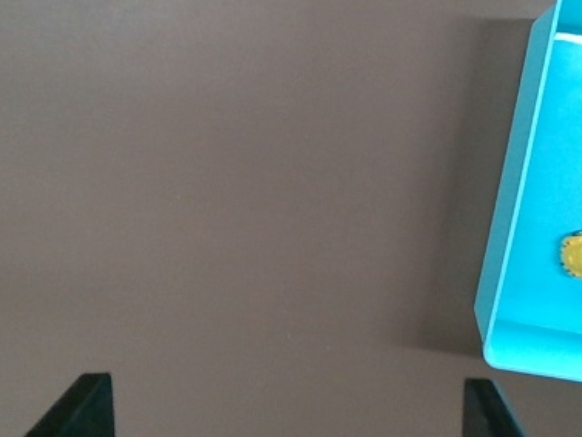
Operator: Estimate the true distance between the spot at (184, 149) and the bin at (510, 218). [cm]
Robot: 32.0 cm
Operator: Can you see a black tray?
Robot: No
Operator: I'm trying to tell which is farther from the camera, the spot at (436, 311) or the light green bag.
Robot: Not in the image
